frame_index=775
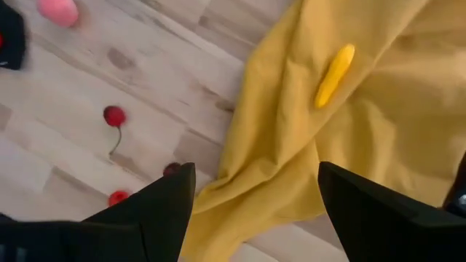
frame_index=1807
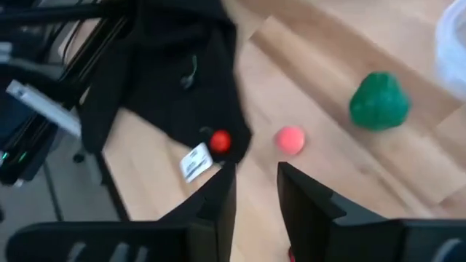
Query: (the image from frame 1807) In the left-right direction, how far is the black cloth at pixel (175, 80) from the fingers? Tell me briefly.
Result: Something like 0.103 metres to the left.
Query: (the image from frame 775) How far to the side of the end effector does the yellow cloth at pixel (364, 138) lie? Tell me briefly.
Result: Should be 0.127 metres to the right.
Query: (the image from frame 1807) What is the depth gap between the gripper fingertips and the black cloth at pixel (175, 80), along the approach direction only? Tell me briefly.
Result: Approximately 0.268 metres.
